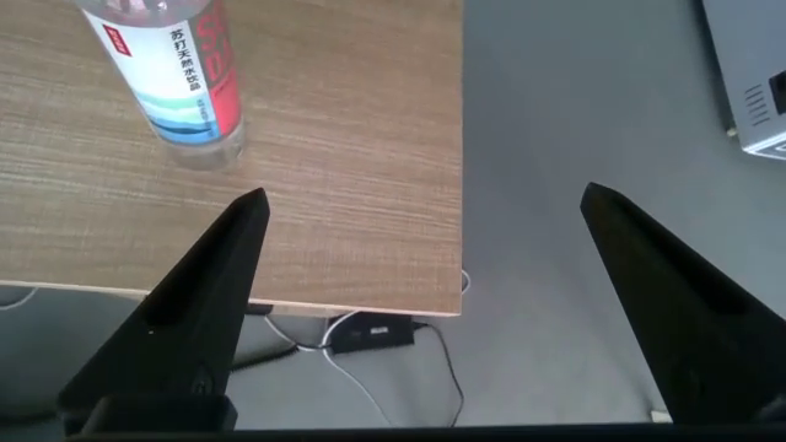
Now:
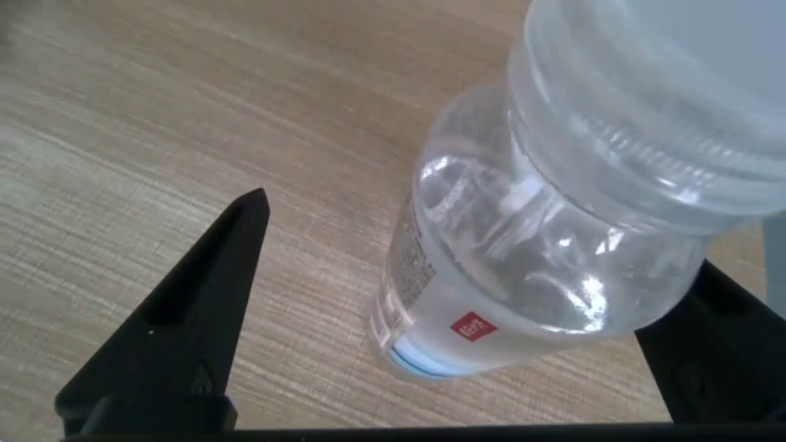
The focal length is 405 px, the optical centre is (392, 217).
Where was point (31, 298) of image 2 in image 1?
out of view
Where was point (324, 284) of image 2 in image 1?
[120, 118]
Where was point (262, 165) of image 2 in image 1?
[32, 34]
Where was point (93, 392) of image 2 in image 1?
on the gripper
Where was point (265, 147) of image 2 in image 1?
[30, 18]
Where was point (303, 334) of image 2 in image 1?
[112, 155]
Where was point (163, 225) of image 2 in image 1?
out of view
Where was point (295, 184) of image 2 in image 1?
[70, 47]
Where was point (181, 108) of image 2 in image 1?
out of view
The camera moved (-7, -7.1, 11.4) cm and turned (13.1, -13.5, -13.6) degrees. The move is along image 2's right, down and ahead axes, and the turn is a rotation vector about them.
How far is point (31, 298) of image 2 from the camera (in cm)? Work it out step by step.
In image 1: out of view, so can't triangulate
Depth by eye ≈ 19.5 cm
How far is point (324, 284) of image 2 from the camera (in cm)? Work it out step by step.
In image 1: (120, 118)
Lens distortion: small
With the camera's turn undone = (120, 118) rotated by (-13.1, 13.5, 13.6) degrees = (264, 176)
Parallax in y = 176 − 284 = -108 px
Pixels from centre = 176 − 217 = -41 px
Depth = (focal length × move down − pixels from centre × move ahead) / parallax = (405 × (-7.1) − (-41) × 11.4) / (-108) = (-2875.5 − (-467.4)) / (-108) = -2408.1 / (-108) = 22.3 cm
